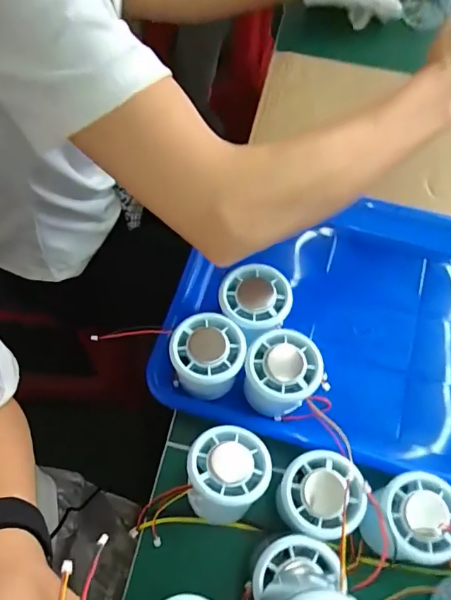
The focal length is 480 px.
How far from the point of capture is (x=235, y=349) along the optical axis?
0.36 meters

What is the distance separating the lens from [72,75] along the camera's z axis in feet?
0.97

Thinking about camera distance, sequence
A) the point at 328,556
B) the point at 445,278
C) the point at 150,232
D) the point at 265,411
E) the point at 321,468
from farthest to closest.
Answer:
the point at 150,232, the point at 445,278, the point at 265,411, the point at 321,468, the point at 328,556

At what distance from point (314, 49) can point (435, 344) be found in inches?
16.00

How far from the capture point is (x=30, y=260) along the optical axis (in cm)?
59.2

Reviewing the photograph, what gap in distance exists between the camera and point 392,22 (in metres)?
0.65

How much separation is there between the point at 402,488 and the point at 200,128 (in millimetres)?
275

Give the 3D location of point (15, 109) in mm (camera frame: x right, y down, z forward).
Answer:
(-148, -132, 349)

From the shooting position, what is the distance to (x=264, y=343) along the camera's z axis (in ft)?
1.19

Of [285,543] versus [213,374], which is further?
[213,374]

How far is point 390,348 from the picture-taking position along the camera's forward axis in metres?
0.44

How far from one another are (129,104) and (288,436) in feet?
0.83

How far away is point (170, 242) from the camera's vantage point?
0.74 meters

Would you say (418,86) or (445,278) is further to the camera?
(445,278)

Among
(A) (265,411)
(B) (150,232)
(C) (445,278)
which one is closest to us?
(A) (265,411)

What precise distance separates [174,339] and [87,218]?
303mm

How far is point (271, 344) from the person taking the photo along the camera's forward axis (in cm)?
36.4

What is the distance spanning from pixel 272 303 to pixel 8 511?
0.23m

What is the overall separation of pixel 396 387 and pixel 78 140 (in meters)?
0.32

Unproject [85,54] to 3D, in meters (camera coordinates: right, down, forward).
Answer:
(-0.081, -0.139, 0.290)

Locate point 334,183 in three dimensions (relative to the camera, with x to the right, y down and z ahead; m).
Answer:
(0.072, -0.076, 0.336)

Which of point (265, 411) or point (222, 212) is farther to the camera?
point (265, 411)

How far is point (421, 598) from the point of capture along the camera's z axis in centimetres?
34.0
